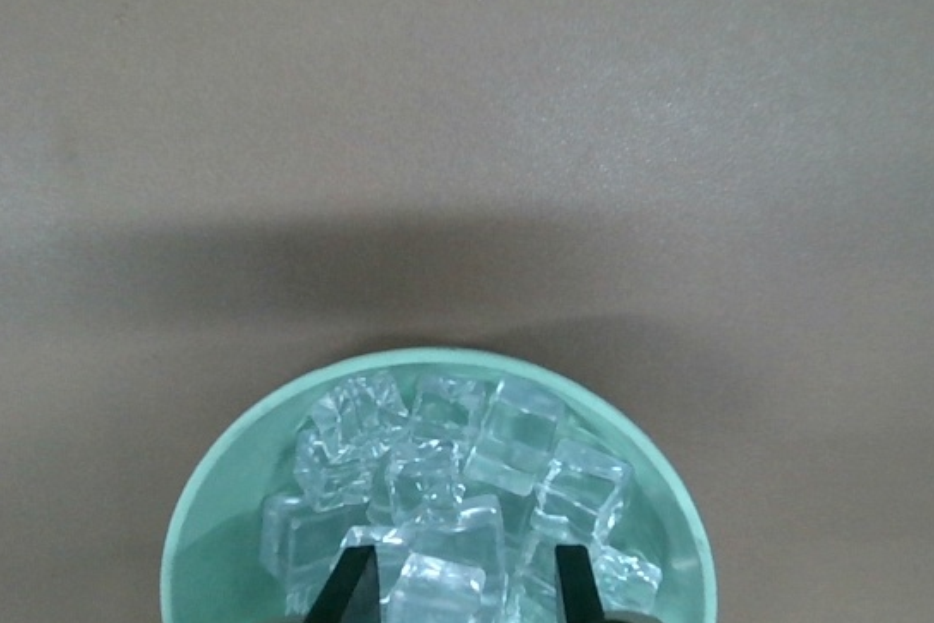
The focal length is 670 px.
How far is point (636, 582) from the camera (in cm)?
18.4
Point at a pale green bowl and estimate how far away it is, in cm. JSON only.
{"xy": [220, 594], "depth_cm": 17.6}
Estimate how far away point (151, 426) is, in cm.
20.7
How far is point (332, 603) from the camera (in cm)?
13.0
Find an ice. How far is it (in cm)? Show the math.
Position in the image: (510, 455)
Opposite edges: (483, 424), (551, 450)
Apparent size = √((551 - 483)² + (450 - 424)²) = 73 px
Real size ≈ 2.0 cm
Depth = focal length · real size / apparent size = 670 · 2.0 / 73 = 18.4 cm
